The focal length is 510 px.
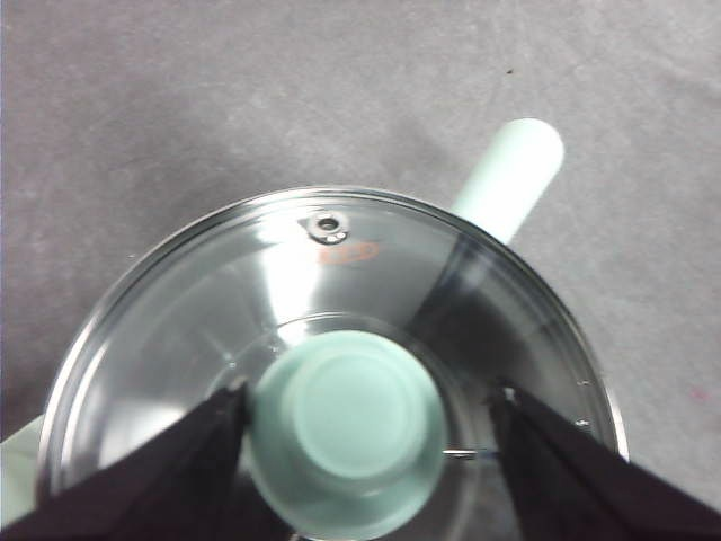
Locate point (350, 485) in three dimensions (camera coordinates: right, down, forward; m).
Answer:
(-0.004, 0.043, 0.103)

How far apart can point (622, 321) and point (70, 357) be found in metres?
0.302

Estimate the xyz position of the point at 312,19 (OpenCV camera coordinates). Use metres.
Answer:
(-0.044, -0.195, 0.399)

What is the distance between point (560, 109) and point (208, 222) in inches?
12.42

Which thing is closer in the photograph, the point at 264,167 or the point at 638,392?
the point at 638,392

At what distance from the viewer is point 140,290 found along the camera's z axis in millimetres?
154

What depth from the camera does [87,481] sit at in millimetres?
80

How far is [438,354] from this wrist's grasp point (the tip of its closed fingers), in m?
0.073

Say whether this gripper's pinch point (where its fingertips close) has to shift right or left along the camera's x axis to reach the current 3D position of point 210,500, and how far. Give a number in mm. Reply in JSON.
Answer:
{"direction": "left", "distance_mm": 32}

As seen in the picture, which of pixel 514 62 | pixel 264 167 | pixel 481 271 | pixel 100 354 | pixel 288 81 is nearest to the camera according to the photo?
pixel 100 354

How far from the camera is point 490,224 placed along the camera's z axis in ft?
0.649

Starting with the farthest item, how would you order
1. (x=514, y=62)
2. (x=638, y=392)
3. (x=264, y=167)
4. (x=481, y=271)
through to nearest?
(x=514, y=62), (x=264, y=167), (x=638, y=392), (x=481, y=271)

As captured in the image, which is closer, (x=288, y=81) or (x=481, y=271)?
(x=481, y=271)

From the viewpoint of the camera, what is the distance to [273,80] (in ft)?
1.219

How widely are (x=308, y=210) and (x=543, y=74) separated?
0.305 m

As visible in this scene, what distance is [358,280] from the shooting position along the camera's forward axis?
0.186m

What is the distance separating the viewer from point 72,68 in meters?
0.359

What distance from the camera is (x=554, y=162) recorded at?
0.733 ft

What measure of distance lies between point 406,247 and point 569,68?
0.308 m

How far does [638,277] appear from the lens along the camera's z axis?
0.337 meters

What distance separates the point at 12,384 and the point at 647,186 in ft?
1.369

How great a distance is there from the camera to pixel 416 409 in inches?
4.26

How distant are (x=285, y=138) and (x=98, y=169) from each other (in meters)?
0.121

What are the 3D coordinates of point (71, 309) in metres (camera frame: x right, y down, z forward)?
(-0.169, 0.022, 0.293)

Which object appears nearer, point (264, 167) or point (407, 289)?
point (407, 289)

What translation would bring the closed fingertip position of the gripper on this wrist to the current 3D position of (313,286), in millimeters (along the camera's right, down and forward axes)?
(-21, -24, 63)

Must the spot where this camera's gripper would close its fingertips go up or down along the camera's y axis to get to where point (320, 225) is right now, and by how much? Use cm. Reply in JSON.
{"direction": "up", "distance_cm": 4.5}
